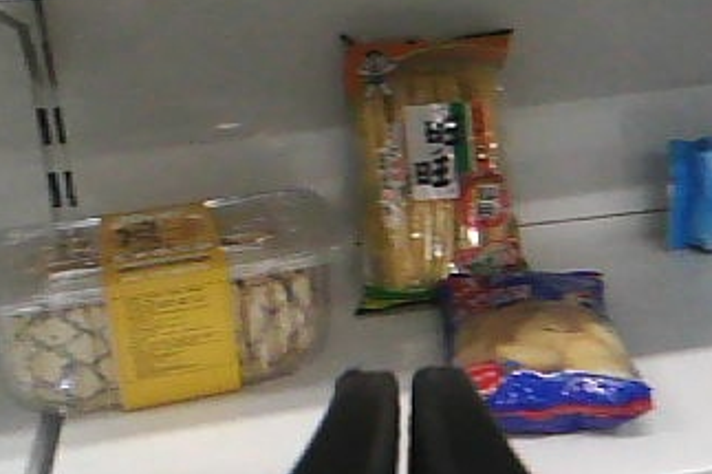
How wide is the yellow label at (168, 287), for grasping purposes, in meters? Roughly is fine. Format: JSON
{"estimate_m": 0.07}
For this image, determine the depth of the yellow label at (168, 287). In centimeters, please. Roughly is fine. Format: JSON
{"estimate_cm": 63}
